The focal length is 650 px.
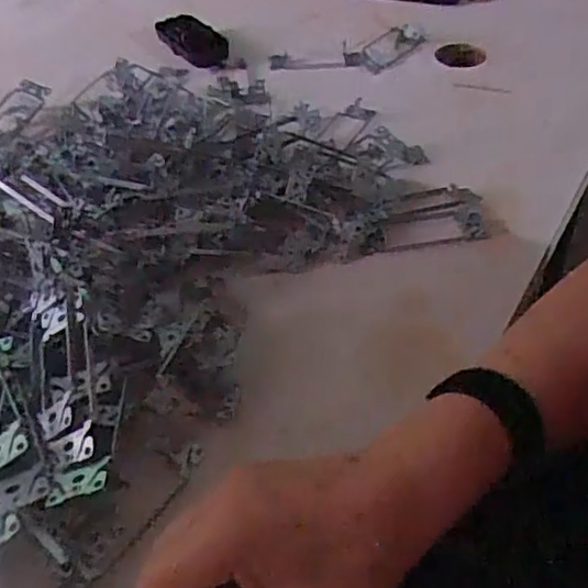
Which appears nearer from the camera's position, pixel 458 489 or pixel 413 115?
pixel 458 489

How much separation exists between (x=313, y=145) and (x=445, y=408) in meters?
0.310

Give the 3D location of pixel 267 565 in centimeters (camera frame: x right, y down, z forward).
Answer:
(-1.1, 11.3, 27.8)

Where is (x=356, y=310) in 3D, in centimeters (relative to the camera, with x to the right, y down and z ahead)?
(4.7, 1.2, 48.5)

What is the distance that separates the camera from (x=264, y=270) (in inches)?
20.19

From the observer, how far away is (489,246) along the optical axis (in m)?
0.512

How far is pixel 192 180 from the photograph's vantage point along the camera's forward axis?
0.533 m

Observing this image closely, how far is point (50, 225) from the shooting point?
496 millimetres

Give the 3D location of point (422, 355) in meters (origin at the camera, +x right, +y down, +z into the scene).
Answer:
(0.090, 0.043, 0.450)

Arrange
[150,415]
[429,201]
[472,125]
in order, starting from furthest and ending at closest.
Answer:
[472,125] → [429,201] → [150,415]

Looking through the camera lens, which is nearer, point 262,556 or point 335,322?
point 262,556

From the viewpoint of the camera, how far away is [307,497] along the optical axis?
29.2 cm

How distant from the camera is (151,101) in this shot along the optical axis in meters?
0.667

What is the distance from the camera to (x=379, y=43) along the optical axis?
0.721m

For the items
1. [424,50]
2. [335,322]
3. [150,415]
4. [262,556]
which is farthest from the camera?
[424,50]

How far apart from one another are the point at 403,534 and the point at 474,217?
0.315 meters

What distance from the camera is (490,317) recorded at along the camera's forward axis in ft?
1.528

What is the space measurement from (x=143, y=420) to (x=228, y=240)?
164 mm

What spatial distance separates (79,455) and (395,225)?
0.292 metres

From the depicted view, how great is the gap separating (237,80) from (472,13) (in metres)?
0.309

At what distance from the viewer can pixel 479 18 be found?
0.774 metres

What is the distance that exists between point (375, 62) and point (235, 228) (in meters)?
0.322

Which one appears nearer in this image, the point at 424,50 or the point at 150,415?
the point at 150,415
